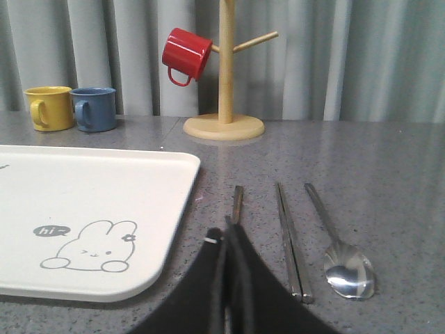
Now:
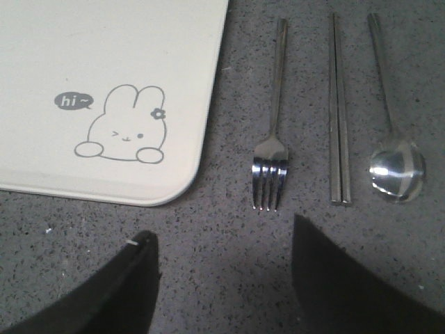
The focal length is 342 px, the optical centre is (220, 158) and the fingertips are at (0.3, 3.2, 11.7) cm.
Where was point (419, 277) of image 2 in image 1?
out of view
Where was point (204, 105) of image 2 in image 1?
[171, 230]
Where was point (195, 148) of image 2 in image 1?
[159, 259]
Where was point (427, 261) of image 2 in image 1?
out of view
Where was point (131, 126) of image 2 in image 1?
[101, 246]
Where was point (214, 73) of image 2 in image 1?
[182, 212]
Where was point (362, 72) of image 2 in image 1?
[306, 214]
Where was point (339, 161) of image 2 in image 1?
[295, 265]
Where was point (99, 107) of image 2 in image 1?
[74, 234]
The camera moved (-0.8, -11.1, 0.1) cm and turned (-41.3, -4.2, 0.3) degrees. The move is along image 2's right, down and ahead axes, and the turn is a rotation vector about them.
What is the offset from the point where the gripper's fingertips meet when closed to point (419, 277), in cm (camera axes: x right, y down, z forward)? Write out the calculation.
In image 1: out of view, so can't triangulate
Estimated depth ≈ 21.0 cm
Right of the camera ≈ 12.1 cm
Down from the camera ≈ 7.2 cm
From the fingertips = (right, down, depth) - fingertips = (12.1, 7.2, 21.0) - (0.3, 3.2, 11.7) = (11.8, 4.0, 9.3) cm
Would the fingertips close on that exact spot? no
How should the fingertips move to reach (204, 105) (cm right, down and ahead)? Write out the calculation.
In image 1: (171, 230)
Lens distortion: small
Without the rotation = (171, 230) rotated by (41.3, 4.2, -0.3) degrees = (193, -34)
Shift in y = -34 - 105 = -139 px
Pixels from centre = -34 - 158 = -192 px
Depth = (focal length × move down - pixels from centre × move ahead) / shift = (342 × (-11.1) - (-192) × 0.1) / (-139) = (-3796.2 - (-19.2)) / (-139) = -3777 / (-139) = 27.2 cm
Right of the camera = (x - centre x) × depth / focal length = (204 - 220) × 27.2 / 342 = -1.3 cm
Down from the camera = (y - centre y) × depth / focal length = (105 - 158) × 27.2 / 342 = -4.2 cm
From the fingertips = (right, down, depth) - fingertips = (-1.3, -4.2, 27.2) - (0.3, 3.2, 11.7) = (-1.6, -7.4, 15.5) cm
Would the fingertips close on that exact spot? no
